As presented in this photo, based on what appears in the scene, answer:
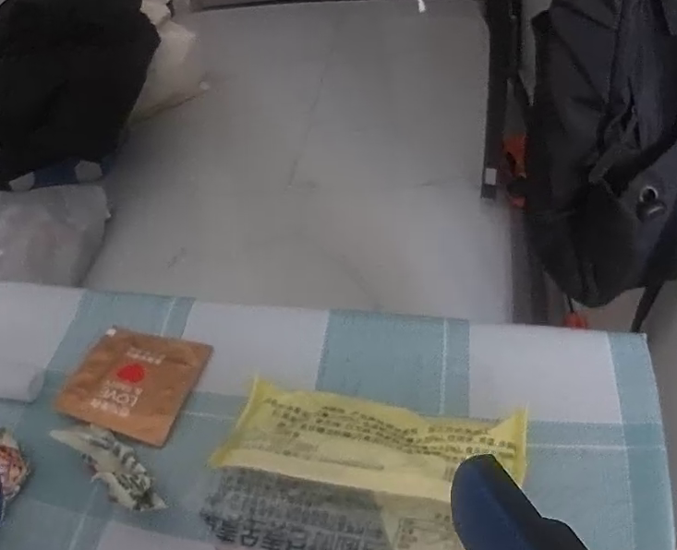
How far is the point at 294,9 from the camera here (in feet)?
6.977

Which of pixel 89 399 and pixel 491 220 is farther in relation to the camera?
pixel 491 220

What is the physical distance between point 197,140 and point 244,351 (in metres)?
1.155

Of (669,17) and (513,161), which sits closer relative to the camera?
(669,17)

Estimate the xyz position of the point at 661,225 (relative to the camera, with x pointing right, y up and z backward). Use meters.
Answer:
(0.241, 0.037, -0.371)

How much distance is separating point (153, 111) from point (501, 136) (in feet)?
3.063

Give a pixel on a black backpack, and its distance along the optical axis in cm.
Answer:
[631, 63], 33.0 cm

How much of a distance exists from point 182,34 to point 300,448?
1.338 m

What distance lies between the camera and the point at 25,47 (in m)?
0.914

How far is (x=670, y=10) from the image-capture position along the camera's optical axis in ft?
0.973

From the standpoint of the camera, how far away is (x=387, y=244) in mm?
997

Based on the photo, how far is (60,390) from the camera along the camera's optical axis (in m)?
0.262

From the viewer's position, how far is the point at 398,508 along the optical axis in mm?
197

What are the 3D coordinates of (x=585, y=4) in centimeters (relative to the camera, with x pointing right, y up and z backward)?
(17.2, 17.7, -32.4)

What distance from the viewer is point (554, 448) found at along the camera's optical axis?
225 millimetres

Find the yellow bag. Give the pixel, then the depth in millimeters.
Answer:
[363,441], 214 millimeters

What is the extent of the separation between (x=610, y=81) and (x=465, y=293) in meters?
0.572

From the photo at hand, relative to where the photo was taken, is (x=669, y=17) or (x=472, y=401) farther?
(x=669, y=17)

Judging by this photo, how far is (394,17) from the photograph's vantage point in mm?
1947
